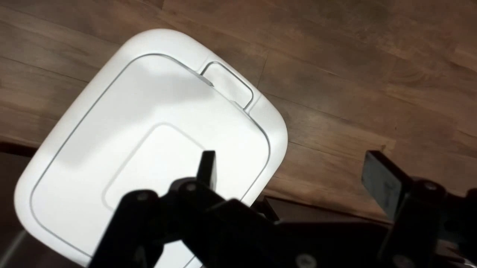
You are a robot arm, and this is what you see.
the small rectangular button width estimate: 0.037 m
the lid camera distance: 0.411 m
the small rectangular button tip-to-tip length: 0.086 m
